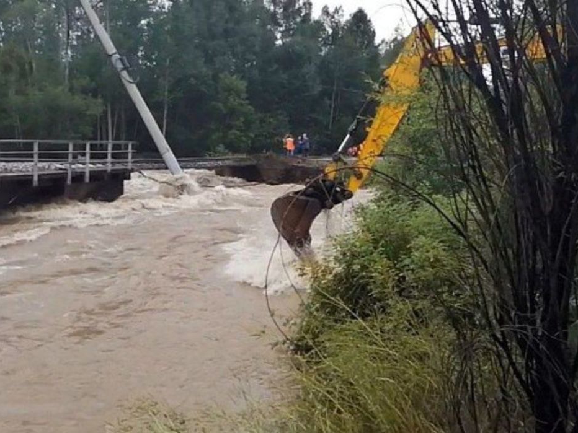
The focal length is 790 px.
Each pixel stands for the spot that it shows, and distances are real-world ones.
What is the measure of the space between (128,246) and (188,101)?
32917 millimetres

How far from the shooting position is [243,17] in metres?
49.4

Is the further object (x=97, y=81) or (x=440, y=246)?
(x=97, y=81)

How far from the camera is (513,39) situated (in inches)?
83.8

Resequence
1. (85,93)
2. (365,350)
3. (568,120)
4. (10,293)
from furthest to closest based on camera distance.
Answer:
(85,93) → (10,293) → (365,350) → (568,120)

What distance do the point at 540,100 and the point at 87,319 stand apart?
6.98 metres

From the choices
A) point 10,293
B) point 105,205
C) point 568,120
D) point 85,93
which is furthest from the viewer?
point 85,93

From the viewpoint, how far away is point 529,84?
2168 mm

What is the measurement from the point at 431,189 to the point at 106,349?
3712 millimetres

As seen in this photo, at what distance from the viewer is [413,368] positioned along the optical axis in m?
3.29

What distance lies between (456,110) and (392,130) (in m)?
7.00

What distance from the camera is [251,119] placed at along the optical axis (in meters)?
47.0

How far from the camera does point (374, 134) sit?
9623mm

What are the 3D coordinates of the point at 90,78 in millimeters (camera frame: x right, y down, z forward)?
(-10530, -7331, 41933)

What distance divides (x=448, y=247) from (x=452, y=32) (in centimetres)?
172

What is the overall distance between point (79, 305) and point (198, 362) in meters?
2.95

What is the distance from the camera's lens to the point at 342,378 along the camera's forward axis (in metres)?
3.62

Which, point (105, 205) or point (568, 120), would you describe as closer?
point (568, 120)

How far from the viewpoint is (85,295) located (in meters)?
9.64

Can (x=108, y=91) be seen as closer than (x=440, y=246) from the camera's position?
No

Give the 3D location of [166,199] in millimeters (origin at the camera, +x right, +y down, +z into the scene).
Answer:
(-3663, -520, 23610)

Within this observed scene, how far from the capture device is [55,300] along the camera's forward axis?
937cm

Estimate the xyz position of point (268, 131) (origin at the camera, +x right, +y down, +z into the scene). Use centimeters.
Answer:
(-124, -513, 4711)
